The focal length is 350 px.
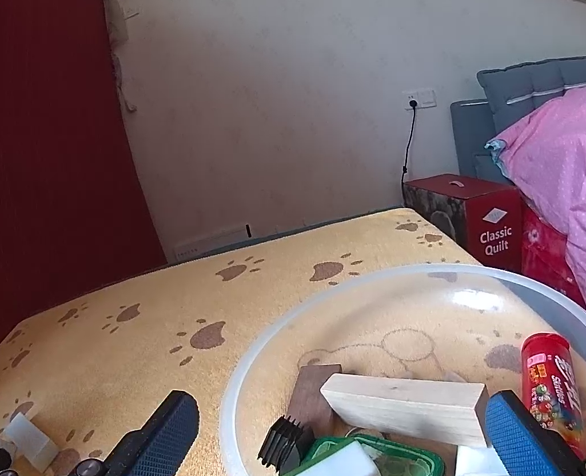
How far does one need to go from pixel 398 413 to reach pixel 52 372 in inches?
15.11

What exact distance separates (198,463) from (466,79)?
6.100ft

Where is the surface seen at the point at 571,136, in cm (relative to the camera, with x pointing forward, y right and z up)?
(87.6, 90.0, 38.8)

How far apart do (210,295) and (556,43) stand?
2243 millimetres

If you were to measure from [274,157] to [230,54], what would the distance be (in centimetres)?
54.9

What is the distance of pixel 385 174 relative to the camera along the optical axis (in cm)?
162.4

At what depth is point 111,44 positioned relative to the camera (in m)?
1.407

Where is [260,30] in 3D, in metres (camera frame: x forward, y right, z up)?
(1.441, -0.182, 0.970)

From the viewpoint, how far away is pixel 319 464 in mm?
111

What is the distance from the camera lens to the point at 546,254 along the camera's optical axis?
1.035 m

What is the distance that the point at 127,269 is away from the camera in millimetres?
1224

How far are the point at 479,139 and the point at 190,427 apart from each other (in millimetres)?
1725

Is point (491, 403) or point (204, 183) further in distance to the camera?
point (204, 183)

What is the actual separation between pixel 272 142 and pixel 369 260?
130.9 centimetres

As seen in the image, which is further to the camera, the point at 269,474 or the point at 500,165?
the point at 500,165

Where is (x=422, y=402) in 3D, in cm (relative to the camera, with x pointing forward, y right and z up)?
(12.7, 5.3, -6.7)

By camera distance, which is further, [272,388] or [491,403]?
[272,388]

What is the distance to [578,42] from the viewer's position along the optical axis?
4.531ft

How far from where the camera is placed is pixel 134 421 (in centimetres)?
22.1

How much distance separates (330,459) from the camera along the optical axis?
4.42 inches

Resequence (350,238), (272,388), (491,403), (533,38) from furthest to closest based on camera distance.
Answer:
(533,38)
(350,238)
(272,388)
(491,403)

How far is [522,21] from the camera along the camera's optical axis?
1383 mm

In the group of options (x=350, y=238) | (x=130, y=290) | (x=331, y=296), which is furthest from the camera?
(x=130, y=290)
